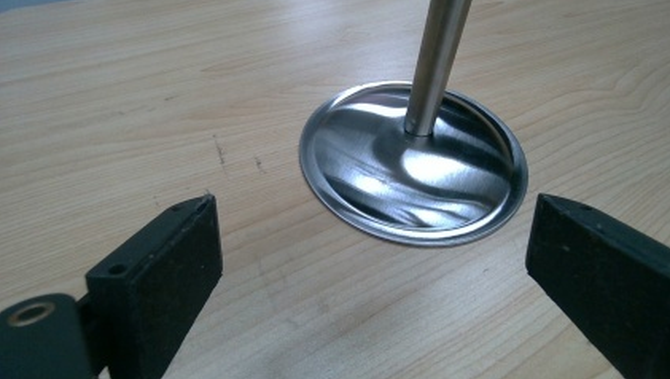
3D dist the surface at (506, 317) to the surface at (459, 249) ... 3.9 centimetres
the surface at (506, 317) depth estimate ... 16.3 centimetres
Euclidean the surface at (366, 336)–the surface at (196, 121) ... 18.3 centimetres
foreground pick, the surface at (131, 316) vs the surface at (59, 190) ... the surface at (131, 316)
